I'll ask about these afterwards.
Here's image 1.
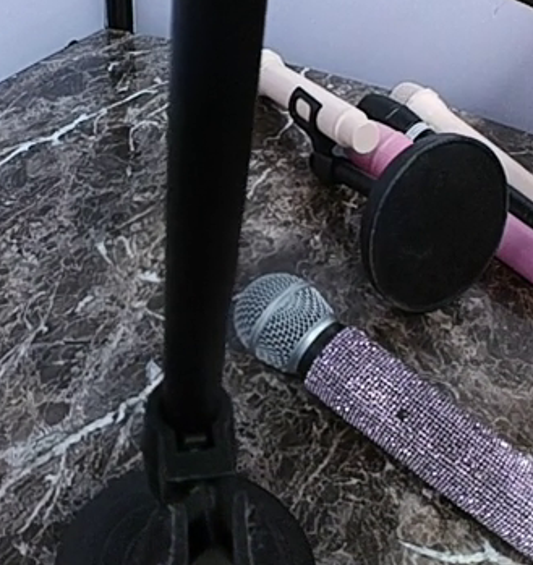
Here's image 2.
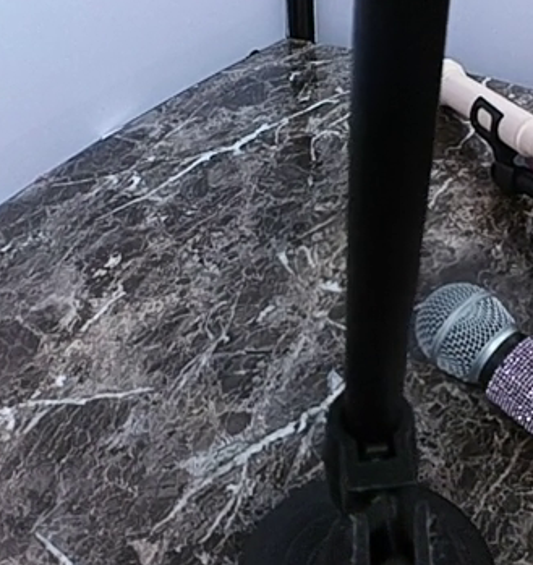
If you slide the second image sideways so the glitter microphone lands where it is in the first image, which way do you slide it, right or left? Left
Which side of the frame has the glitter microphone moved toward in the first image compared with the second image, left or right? Left
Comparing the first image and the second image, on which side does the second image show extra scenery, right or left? Left
